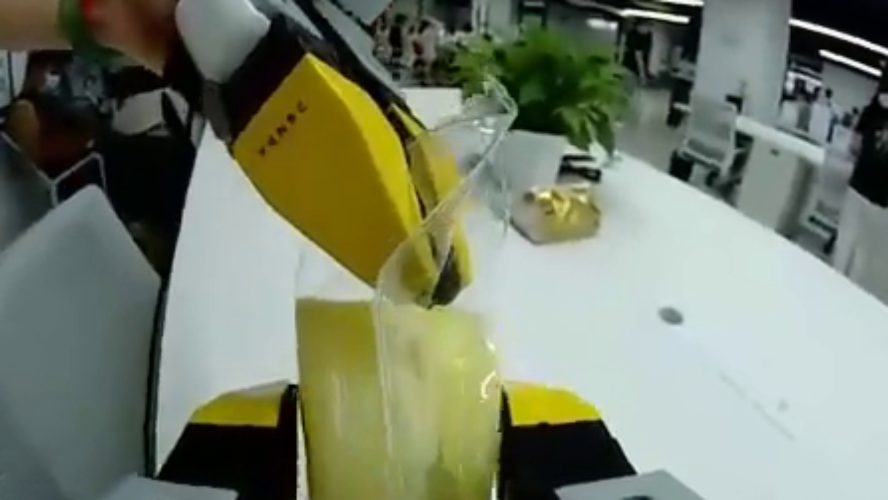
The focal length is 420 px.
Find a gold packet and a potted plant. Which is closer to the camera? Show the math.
Gold packet: pixel (558, 214), depth ≈ 61.8 cm
Potted plant: pixel (566, 80), depth ≈ 69.7 cm
Compare the depths: 61.8 < 69.7
Answer: gold packet
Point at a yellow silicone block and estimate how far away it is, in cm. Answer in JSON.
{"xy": [403, 459], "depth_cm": 7.3}
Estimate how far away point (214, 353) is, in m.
0.386
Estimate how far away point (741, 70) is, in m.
3.416
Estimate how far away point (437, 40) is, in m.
5.175
